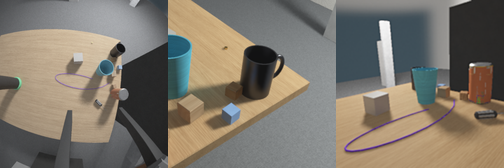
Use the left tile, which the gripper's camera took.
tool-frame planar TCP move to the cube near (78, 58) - left by 6 mm / up by 58 mm
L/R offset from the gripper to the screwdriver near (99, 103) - right by 120 mm
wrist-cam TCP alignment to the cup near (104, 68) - right by 162 mm / up by 2 mm
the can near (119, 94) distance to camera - 391 mm
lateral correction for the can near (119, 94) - right
